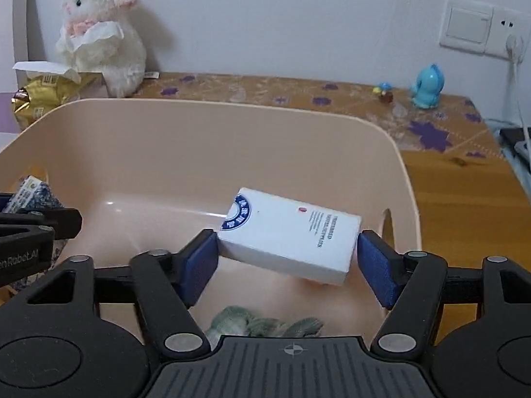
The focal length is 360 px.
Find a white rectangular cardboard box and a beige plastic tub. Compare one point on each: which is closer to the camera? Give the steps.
White rectangular cardboard box: pixel (272, 232), depth ≈ 14.1 cm
Beige plastic tub: pixel (150, 173), depth ≈ 32.7 cm
Comparison: 14.1 < 32.7
Answer: white rectangular cardboard box
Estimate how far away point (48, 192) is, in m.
0.175
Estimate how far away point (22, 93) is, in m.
0.437
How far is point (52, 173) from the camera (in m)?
0.280
